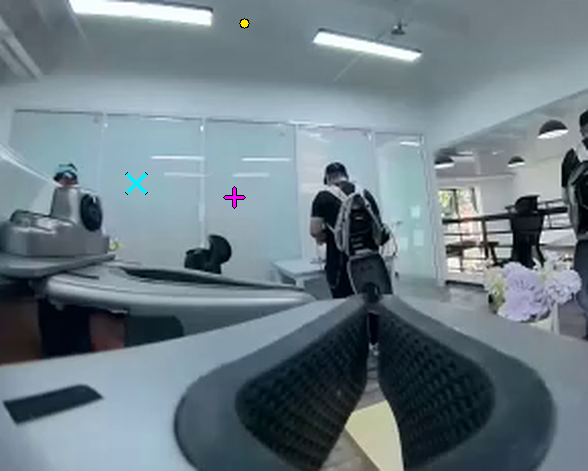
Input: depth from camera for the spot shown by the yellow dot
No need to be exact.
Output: 353cm.
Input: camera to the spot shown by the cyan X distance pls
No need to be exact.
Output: 356cm.
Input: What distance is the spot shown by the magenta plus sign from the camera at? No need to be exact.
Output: 382cm.
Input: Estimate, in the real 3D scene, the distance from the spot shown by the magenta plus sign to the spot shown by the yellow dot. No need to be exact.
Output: 230cm.
